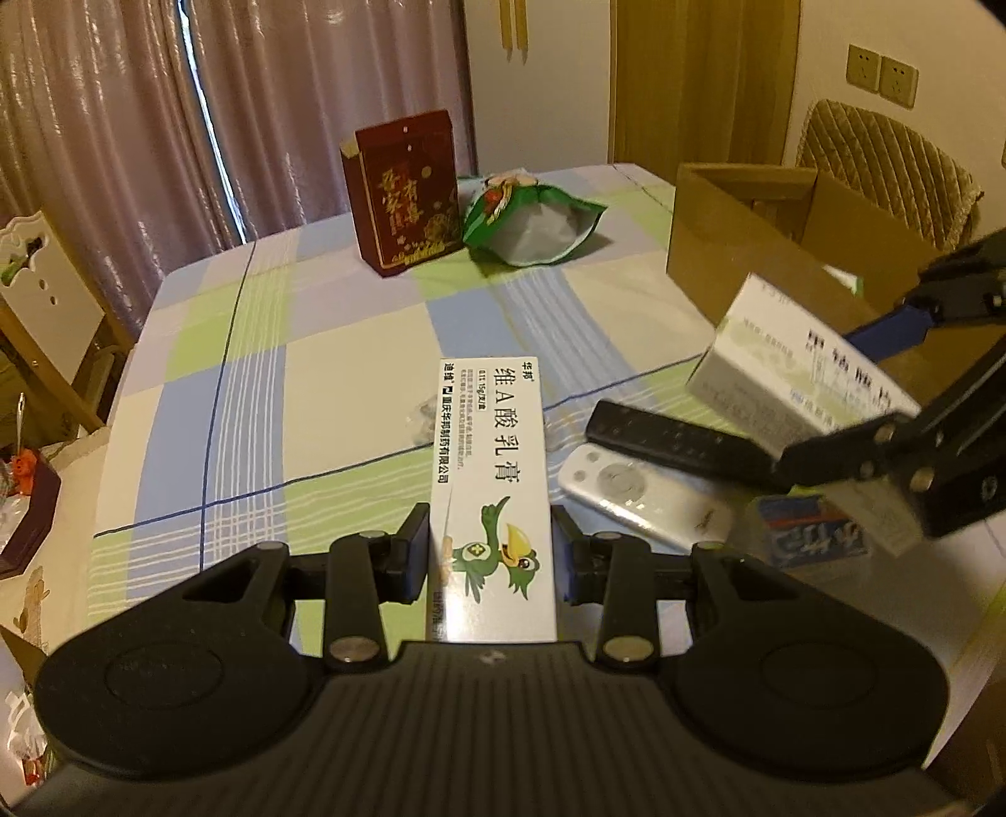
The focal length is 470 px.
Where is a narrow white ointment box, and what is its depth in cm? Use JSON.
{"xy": [490, 526], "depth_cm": 13.3}
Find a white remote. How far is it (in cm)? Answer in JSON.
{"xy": [651, 500], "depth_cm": 26.1}
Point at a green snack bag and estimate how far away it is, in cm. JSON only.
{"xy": [529, 222], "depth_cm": 44.4}
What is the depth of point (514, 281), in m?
0.452
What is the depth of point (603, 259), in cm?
47.4
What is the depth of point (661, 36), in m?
0.555
